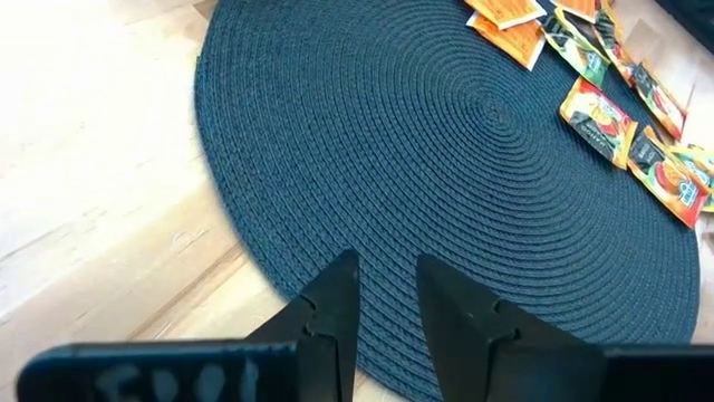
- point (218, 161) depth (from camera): 16.6 cm.
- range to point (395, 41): 24.4 cm.
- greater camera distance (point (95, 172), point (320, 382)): Point (95, 172).
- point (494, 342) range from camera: 6.0 cm.
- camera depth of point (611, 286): 22.7 cm.
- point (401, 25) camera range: 25.3 cm.
